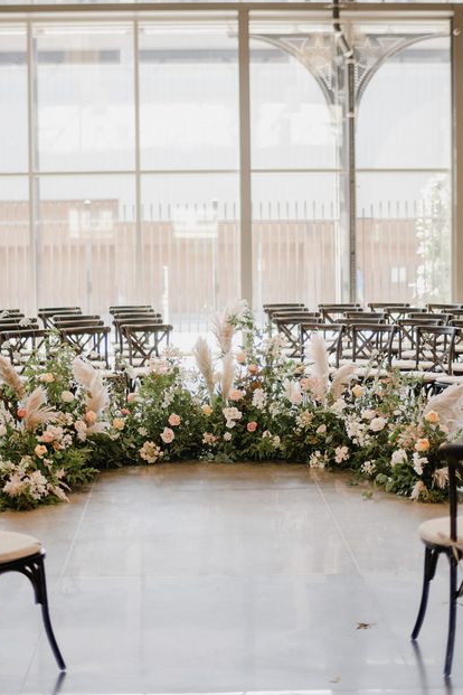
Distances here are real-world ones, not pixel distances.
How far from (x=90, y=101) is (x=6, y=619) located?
35.9 feet

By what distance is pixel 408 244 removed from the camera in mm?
14218

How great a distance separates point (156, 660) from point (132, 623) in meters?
0.36

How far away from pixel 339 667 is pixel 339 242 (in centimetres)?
1109

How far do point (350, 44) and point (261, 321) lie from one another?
394cm

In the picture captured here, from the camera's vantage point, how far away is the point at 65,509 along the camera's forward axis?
18.5ft

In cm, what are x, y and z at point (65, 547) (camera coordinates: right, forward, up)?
(-77, 487, -93)

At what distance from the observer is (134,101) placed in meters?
13.9

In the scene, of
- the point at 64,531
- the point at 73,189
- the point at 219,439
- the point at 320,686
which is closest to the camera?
the point at 320,686

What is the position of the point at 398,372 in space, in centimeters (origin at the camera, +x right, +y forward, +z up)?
(105, 654, -15)

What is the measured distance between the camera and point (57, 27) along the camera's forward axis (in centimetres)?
1387

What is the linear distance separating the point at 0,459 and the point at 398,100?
9.83m

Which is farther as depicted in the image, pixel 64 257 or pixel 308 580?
pixel 64 257

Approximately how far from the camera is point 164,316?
46.1 ft

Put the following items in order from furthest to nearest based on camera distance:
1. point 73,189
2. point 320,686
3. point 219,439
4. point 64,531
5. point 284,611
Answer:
point 73,189
point 219,439
point 64,531
point 284,611
point 320,686

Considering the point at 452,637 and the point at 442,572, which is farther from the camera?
the point at 442,572

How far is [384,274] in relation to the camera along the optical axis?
14.2 meters

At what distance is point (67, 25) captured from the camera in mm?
13867

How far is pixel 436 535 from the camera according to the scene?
340cm

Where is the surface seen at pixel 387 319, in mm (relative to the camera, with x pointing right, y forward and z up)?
(1570, 10481, 281)

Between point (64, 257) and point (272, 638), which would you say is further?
point (64, 257)

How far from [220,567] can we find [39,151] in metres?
10.2

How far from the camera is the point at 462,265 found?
558 inches
